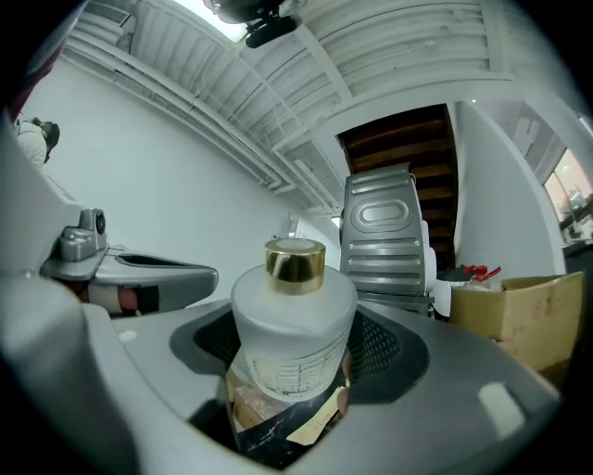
Operator: Camera distance of the spot at pixel 236,211, in metres? Round it. Reply in plain English.
Robot: Somewhere near 1.8 metres.
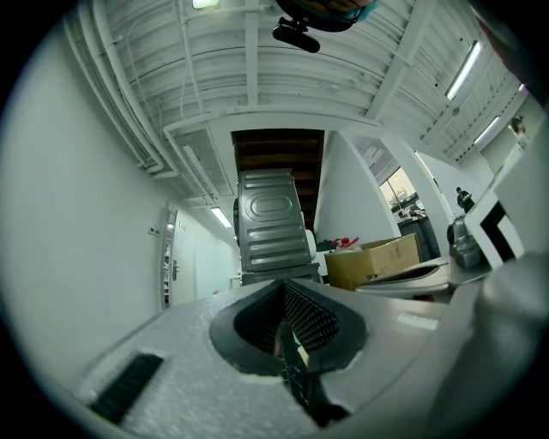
Operator: Camera distance of the spot at pixel 195,228, in metres? Round it. Reply in plain English.
Robot: Somewhere near 2.4 metres.
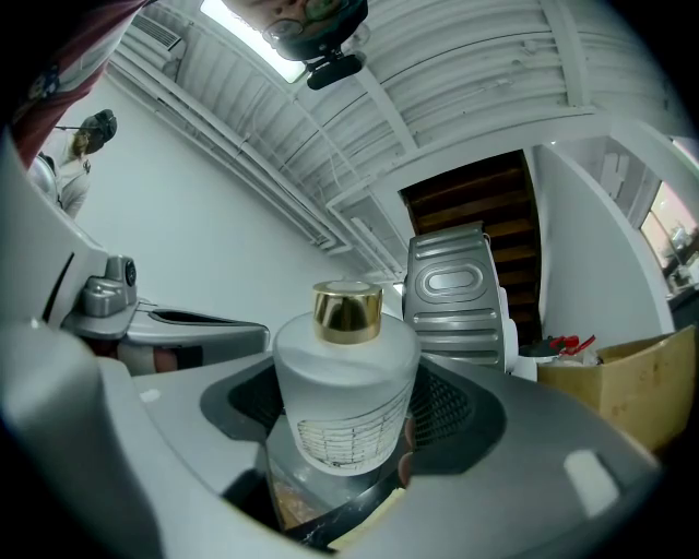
Operator: Camera distance of the spot at pixel 261,213, in metres? Round it. Reply in plain English.
Robot: Somewhere near 1.7 metres.
